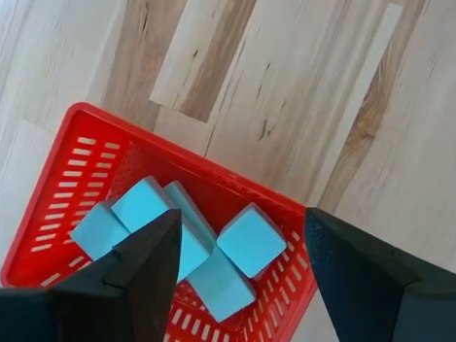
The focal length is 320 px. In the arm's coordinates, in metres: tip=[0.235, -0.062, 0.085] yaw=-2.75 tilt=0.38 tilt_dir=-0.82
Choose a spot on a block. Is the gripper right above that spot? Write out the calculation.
Block: pixel (251, 240)
Where the gripper would land: (253, 203)
Offset right in the image ≈ -0.001 m
Offset up in the image ≈ -0.021 m
Image right, in the arm's axes = (cos(yaw), sin(yaw)) = (cos(-2.75), sin(-2.75)) = (-0.924, -0.382)
Image up, in the arm's axes = (-sin(yaw), cos(yaw)) = (0.382, -0.924)
Move = offset right · image right + offset up · image up = -0.001 · (-0.924, -0.382) + (-0.021) · (0.382, -0.924) = (-0.007, 0.020) m
New position = tip + move = (0.235, -0.062) + (-0.007, 0.020) = (0.228, -0.042) m
Length of the move = √((-0.007)² + 0.020²) = 0.021 m
Lined up (within 0.02 m)? 0.021 ≥ 0.02, so no
